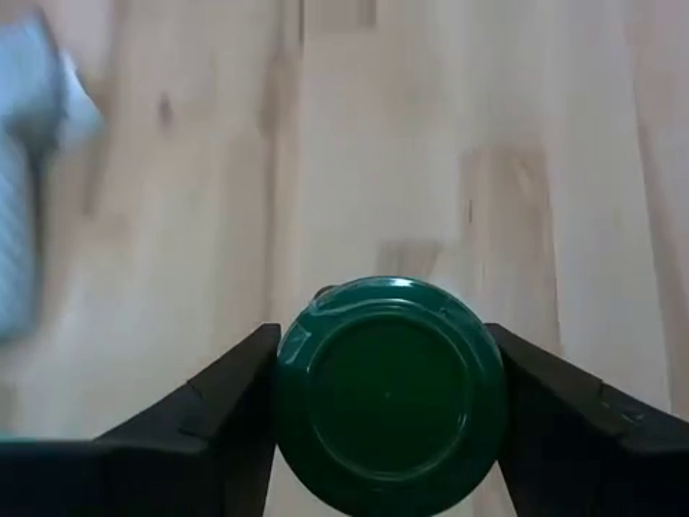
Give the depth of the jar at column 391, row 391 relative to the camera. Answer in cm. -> ~8.3cm
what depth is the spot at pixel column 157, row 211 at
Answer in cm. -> ~26.7cm
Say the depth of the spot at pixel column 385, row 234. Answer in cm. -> ~24.3cm
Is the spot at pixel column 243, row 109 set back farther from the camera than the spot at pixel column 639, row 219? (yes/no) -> Yes
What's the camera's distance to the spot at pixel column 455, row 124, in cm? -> ~25.1cm
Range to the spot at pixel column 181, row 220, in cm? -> ~26.3cm
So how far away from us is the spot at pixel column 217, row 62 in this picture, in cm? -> ~28.4cm
